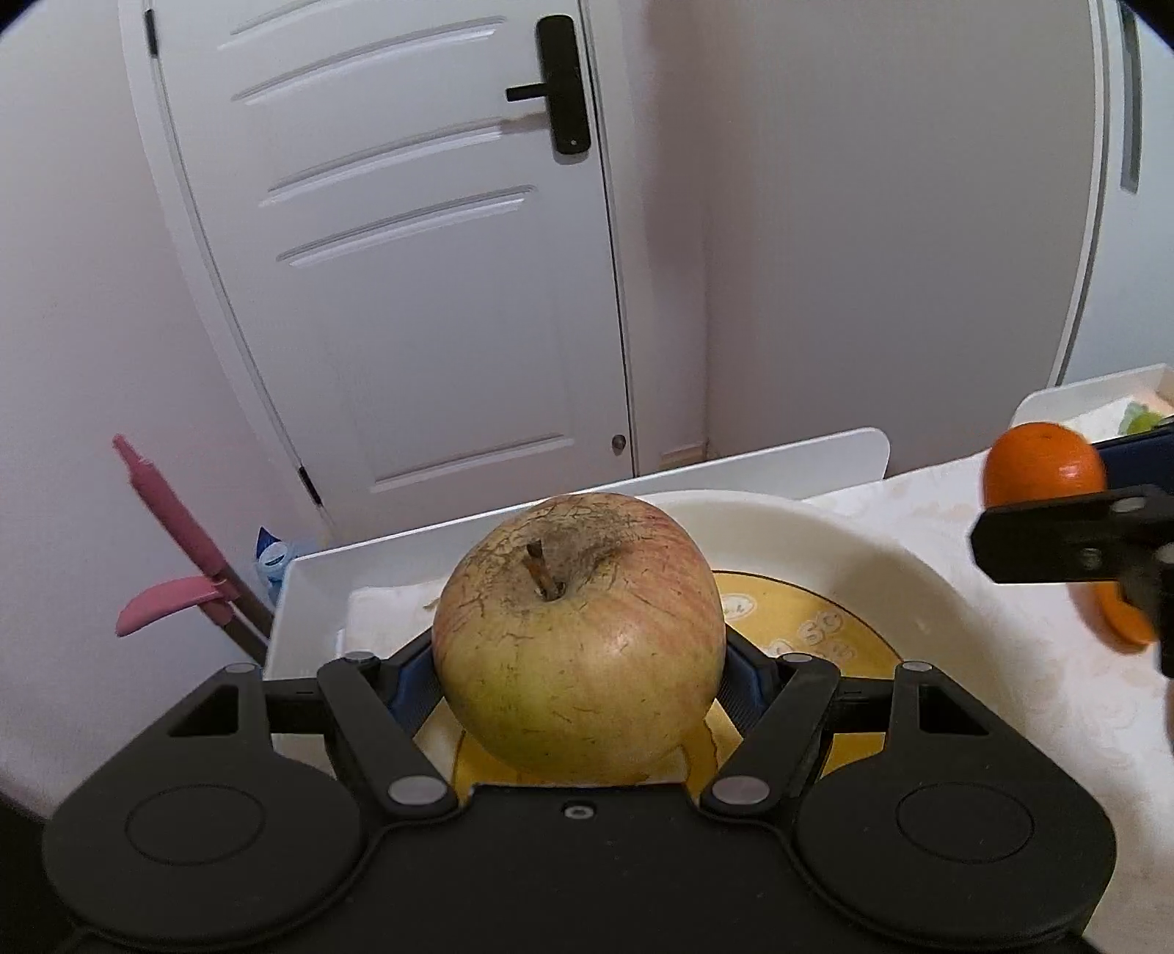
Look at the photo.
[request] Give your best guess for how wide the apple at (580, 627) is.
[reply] I'd say 6.4 cm.
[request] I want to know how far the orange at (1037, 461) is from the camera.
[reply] Somewhere near 9.6 cm.
